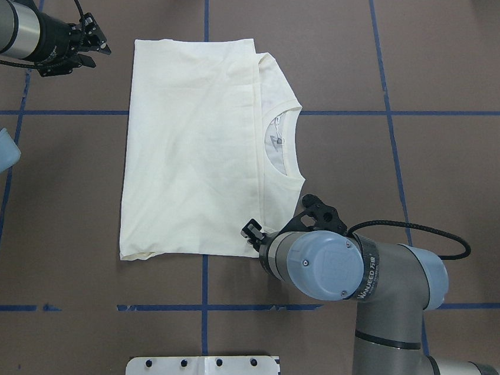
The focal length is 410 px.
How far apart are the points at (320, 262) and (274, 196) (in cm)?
37.3
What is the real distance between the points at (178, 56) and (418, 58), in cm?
55.3
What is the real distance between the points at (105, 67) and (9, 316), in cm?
54.4
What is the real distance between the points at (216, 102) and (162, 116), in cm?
12.1
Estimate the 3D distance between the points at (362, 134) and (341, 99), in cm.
9.3
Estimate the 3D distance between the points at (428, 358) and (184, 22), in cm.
81.9
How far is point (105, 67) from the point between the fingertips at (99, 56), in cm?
17.9
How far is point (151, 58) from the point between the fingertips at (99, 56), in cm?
18.3
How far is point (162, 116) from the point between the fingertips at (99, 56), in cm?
18.7
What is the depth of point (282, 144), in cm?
86.4
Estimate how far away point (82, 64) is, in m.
0.734
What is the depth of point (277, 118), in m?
0.891
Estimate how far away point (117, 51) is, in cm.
95.4
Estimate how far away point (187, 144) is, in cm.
86.3
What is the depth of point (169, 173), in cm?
83.8
